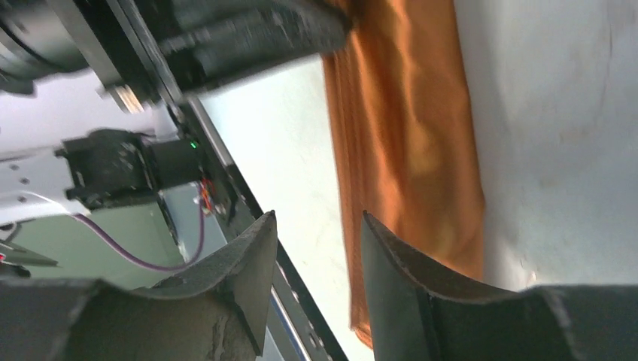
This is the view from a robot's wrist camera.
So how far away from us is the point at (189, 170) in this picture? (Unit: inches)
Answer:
16.4
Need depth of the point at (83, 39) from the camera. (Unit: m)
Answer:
0.123
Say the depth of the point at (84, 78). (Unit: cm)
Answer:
59.2
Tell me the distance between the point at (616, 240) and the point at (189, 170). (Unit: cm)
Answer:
41.0
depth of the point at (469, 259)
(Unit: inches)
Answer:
5.5
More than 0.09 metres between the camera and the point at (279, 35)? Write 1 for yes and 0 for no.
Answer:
1
